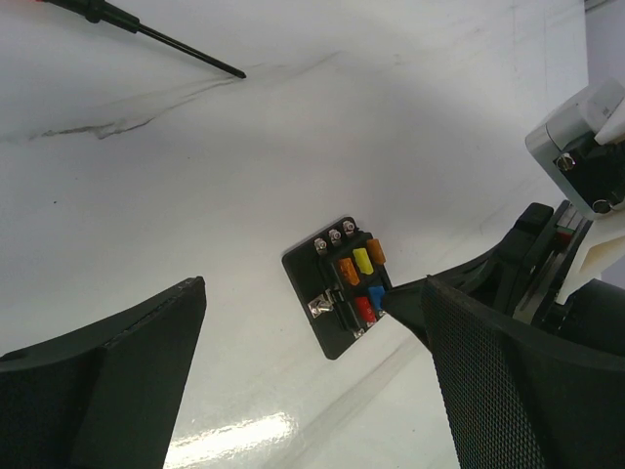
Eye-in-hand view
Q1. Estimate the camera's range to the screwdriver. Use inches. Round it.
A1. About 8 in from the camera.

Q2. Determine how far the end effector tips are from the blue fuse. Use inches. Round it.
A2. Approximately 5 in.

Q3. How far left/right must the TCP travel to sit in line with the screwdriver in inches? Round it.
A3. Close to 4 in to the left.

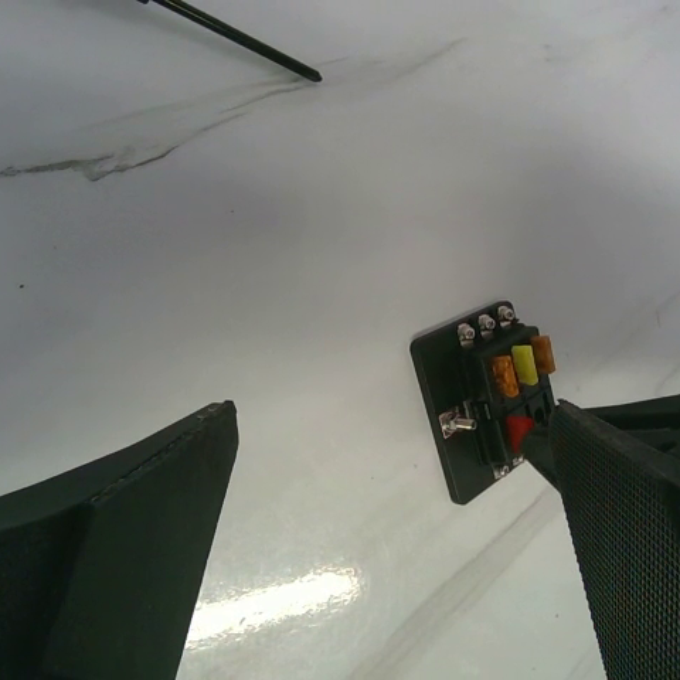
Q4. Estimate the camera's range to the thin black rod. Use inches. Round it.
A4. About 8 in from the camera.

